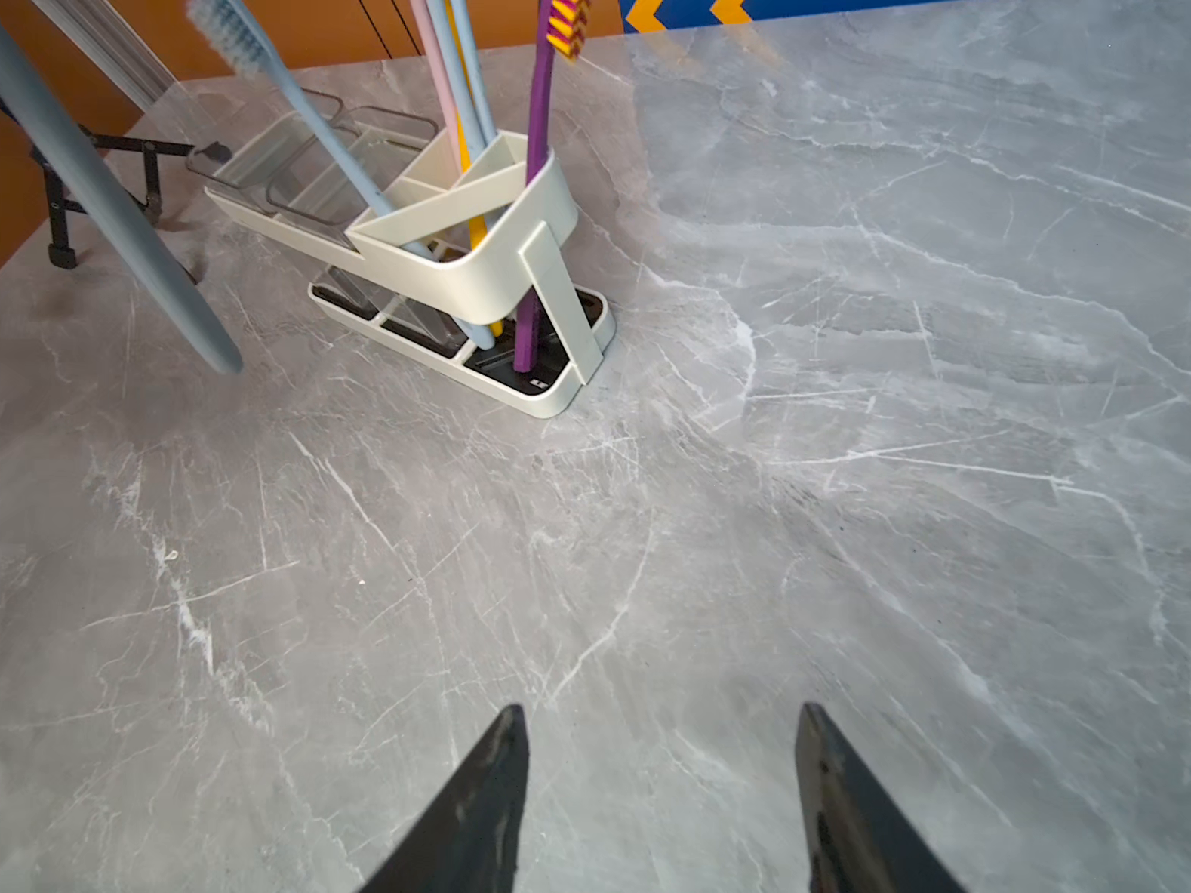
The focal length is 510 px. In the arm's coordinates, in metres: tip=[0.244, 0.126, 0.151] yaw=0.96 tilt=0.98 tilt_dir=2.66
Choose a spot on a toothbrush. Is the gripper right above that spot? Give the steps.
Toothbrush: at (232, 29)
Spot straight below the gripper: (723, 739)
Gap right in the picture: about -0.134 m
Gap up in the picture: about 0.182 m
Picture right, in the arm's axes = (cos(yaw), sin(yaw)) = (cos(0.96), sin(0.96)) = (0.574, 0.819)
Picture up, in the arm's axes = (-sin(yaw), cos(yaw)) = (-0.819, 0.574)
Move = gap right * picture right + gap up * picture up = -0.134 * (0.574, 0.819) + 0.182 * (-0.819, 0.574) = (-0.226, -0.005) m
Target = tip + move = (0.244, 0.126) + (-0.226, -0.005) = (0.018, 0.121) m
Distance to move = sqrt((-0.226)^2 + (-0.005)^2) = 0.226 m
Lined up (within 0.02 m)? 0.226 >= 0.02, so no
